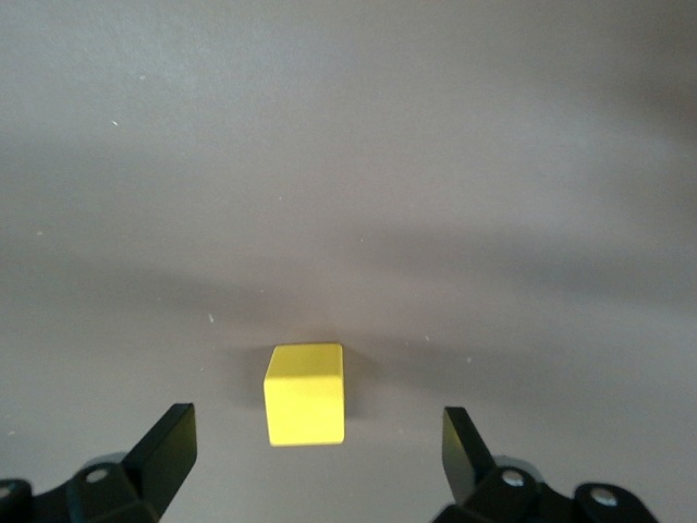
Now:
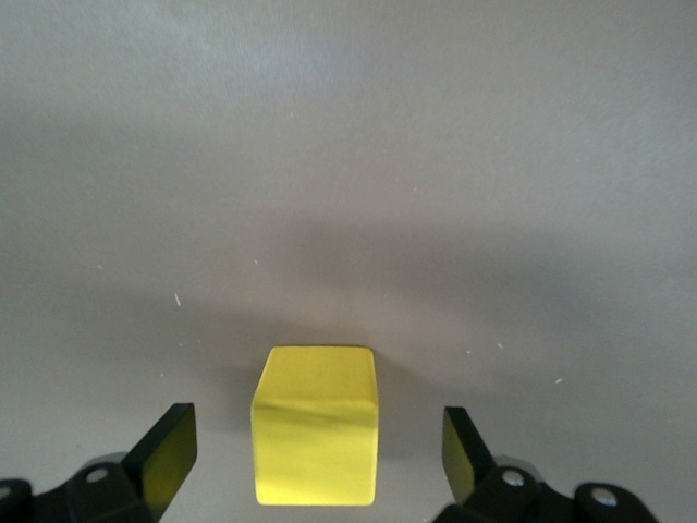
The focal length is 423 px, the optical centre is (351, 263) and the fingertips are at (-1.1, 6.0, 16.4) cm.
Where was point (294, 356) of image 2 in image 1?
[291, 352]
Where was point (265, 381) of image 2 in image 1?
[272, 368]
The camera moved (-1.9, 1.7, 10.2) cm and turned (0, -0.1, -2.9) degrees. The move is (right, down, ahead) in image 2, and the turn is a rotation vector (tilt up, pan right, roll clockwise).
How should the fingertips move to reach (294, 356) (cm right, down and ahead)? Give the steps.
In image 1: (291, 352)
Lens distortion: small
With the camera's turn undone = (291, 352) rotated by (0, 0.1, 2.9) degrees = (287, 349)
Parallax in x = 287 − 294 = -7 px, too small to triangulate
Depth by eye ≈ 19.9 cm
Right of the camera = (x − centre x) × depth / focal length = (294 − 351) × 19.9 / 423 = -2.7 cm
Down from the camera = (y − centre y) × depth / focal length = (356 − 263) × 19.9 / 423 = 4.4 cm
From the fingertips = (right, down, depth) − fingertips = (-2.7, 4.4, 19.9) − (-1.1, 6.0, 16.4) = (-1.6, -1.6, 3.5) cm
Would closing now pinch that exact spot? no
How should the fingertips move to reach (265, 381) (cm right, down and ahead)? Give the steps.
In image 1: (272, 368)
Lens distortion: small
With the camera's turn undone = (272, 368) rotated by (0, 0.1, 2.9) degrees = (268, 364)
Parallax in y = 364 − 381 = -17 px
Pixels from centre = 364 − 263 = 101 px
Depth = (focal length × move down − pixels from centre × move ahead) / parallax = (423 × 1.7 − 101 × 10.2) / (-17) = (719.1 − 1030.2) / (-17) = -311.1 / (-17) = 18.3 cm
Right of the camera = (x − centre x) × depth / focal length = (265 − 351) × 18.3 / 423 = -3.7 cm
Down from the camera = (y − centre y) × depth / focal length = (381 − 263) × 18.3 / 423 = 5.1 cm
From the fingertips = (right, down, depth) − fingertips = (-3.7, 5.1, 18.3) − (-1.1, 6.0, 16.4) = (-2.6, -0.9, 1.9) cm
Would closing now pinch that exact spot? no
